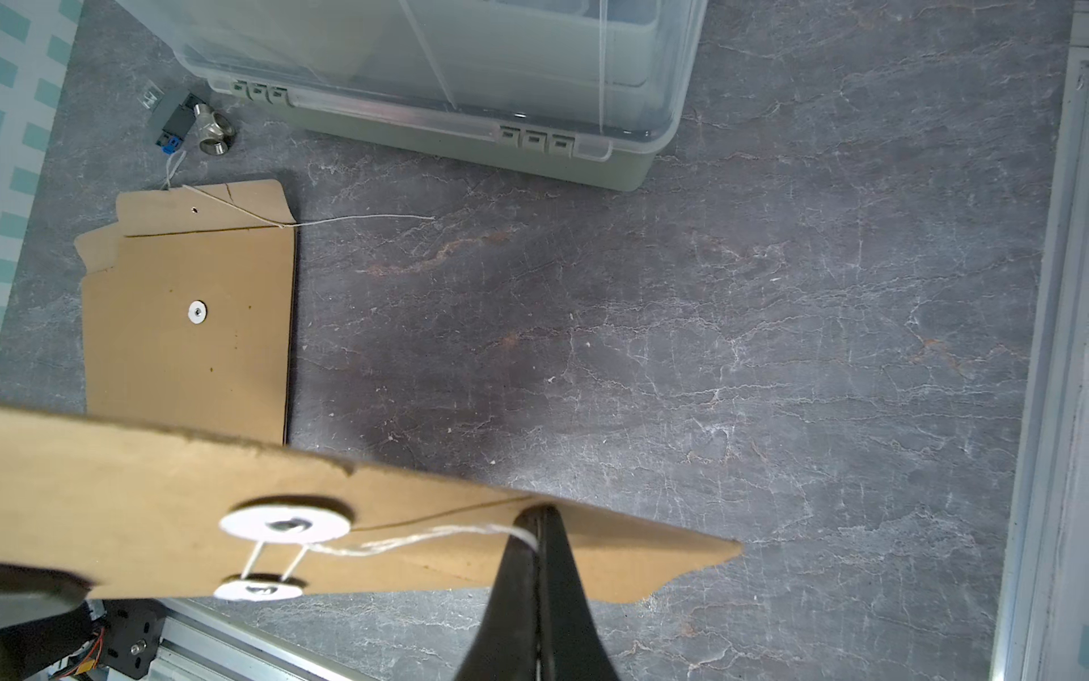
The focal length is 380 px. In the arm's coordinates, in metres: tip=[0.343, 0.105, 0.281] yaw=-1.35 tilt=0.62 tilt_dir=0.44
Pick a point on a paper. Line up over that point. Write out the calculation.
Paper: pixel (134, 535)
Going straight down, the gripper lands at: (581, 429)
Error right in the image ≈ -0.097 m
Error up in the image ≈ 0.003 m
Image right, in the arm's axes = (cos(yaw), sin(yaw)) = (cos(-1.35), sin(-1.35)) = (0.219, -0.976)
Image up, in the arm's axes = (-sin(yaw), cos(yaw)) = (0.976, 0.219)
Move = error right · image right + error up · image up = -0.097 · (0.219, -0.976) + 0.003 · (0.976, 0.219) = (-0.018, 0.095) m
Target = tip + move = (0.343, 0.105) + (-0.018, 0.095) = (0.325, 0.200) m
Length of the move = √((-0.018)² + 0.095²) = 0.097 m
Lined up already (within 0.02 m)? 0.097 ≥ 0.02, so no
